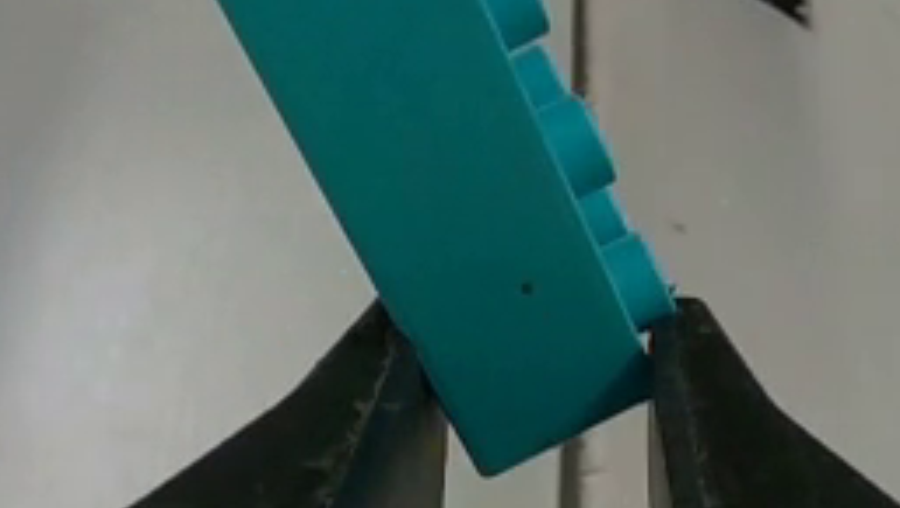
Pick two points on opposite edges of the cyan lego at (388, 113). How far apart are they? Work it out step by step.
Physical size ≈ 2.3 cm
Endpoints: (306, 155), (541, 38)
Apparent size = √((541 − 306)² + (155 − 38)²) = 263 px
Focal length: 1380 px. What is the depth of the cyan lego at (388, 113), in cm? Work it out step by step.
Depth = focal length × physical size / apparent size = 1380 × 2.3 / 263 = 12.1 cm
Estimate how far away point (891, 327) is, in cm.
57.4
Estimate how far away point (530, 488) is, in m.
0.417
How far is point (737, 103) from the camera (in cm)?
54.9
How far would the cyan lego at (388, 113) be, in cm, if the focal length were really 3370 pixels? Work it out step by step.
Depth = focal length × physical size / apparent size = 3370 × 2.3 / 263 = 29.5 cm
